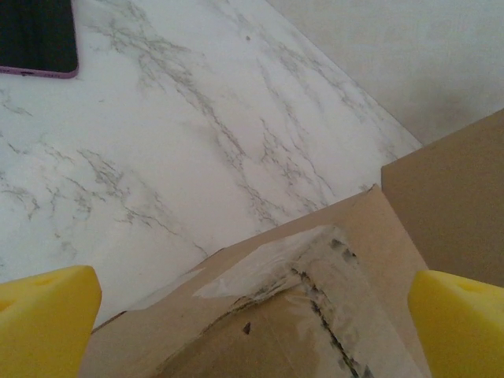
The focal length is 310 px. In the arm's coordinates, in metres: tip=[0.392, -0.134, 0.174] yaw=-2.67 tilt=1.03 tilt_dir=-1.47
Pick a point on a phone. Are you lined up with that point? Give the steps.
Phone: at (37, 29)
Where the gripper would land, going straight down: (140, 302)
Gap right in the image ≈ -0.112 m
Gap up in the image ≈ 0.200 m
Image right, in the arm's axes = (cos(yaw), sin(yaw)) = (cos(-2.67), sin(-2.67)) = (-0.891, -0.454)
Image up, in the arm's axes = (-sin(yaw), cos(yaw)) = (0.454, -0.891)
Move = gap right · image right + gap up · image up = -0.112 · (-0.891, -0.454) + 0.200 · (0.454, -0.891) = (0.191, -0.127) m
Goal = tip + move = (0.392, -0.134) + (0.191, -0.127) = (0.583, -0.261) m
Length of the move = √(0.191² + (-0.127)²) = 0.229 m
Lined up (within 0.02 m)? 0.229 ≥ 0.02, so no
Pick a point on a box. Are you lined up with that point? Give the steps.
Box: at (443, 189)
Where the gripper would land, going straight down: (140, 302)
Gap right in the image ≈ 0.276 m
Gap up in the image ≈ 0.121 m
Image right, in the arm's axes = (cos(yaw), sin(yaw)) = (cos(-2.67), sin(-2.67)) = (-0.891, -0.454)
Image up, in the arm's axes = (-sin(yaw), cos(yaw)) = (0.454, -0.891)
Move = gap right · image right + gap up · image up = 0.276 · (-0.891, -0.454) + 0.121 · (0.454, -0.891) = (-0.191, -0.233) m
Goal = tip + move = (0.392, -0.134) + (-0.191, -0.233) = (0.201, -0.367) m
Length of the move = √((-0.191)² + (-0.233)²) = 0.301 m
Lined up (within 0.02 m)? 0.301 ≥ 0.02, so no
